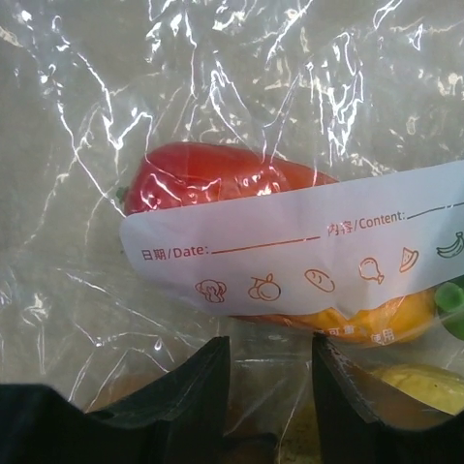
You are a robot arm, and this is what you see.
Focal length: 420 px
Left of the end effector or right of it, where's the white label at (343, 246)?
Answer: right
